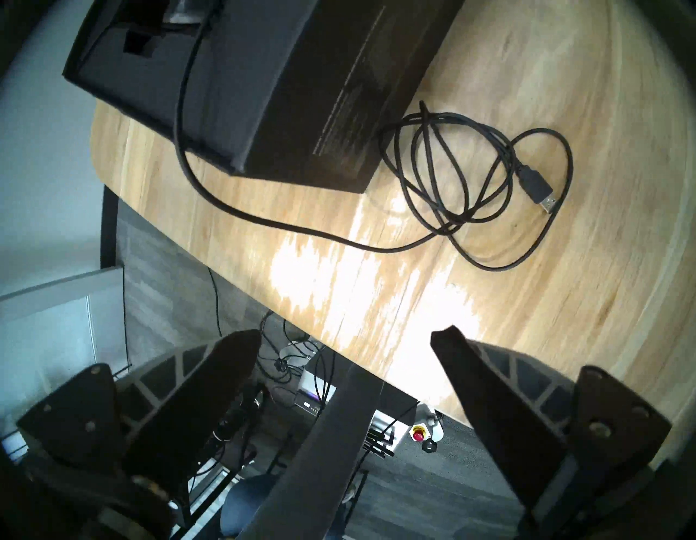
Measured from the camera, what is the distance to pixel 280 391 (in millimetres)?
1318

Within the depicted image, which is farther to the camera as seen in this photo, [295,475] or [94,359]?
[94,359]

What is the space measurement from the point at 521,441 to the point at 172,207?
38.3 centimetres

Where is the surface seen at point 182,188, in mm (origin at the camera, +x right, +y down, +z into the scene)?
(-196, -89, 300)

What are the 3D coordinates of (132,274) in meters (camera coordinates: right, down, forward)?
(-1.399, 0.080, 1.578)

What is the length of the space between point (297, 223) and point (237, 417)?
127.1 centimetres

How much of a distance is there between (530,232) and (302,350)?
1.025 meters

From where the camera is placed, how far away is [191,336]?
1477 mm

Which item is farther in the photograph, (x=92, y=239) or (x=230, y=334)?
(x=92, y=239)

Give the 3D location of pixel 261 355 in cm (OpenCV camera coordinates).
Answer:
(-42.0, 46.9, 130.5)

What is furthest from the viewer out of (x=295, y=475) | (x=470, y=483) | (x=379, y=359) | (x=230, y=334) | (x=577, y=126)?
(x=470, y=483)

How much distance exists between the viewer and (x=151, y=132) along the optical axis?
1.001 ft

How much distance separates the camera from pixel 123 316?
1710 mm

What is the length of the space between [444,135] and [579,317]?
0.184m

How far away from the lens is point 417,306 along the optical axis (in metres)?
0.232

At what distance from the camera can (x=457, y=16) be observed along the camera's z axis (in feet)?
0.574

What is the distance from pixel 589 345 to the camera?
18.8 centimetres

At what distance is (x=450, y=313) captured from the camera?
8.81 inches

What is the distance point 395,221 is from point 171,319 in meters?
1.741

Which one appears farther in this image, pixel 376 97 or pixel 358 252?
pixel 358 252

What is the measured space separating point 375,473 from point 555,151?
1.554 m

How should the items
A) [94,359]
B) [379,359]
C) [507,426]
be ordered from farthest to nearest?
1. [94,359]
2. [379,359]
3. [507,426]

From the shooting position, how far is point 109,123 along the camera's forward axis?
33.9 centimetres
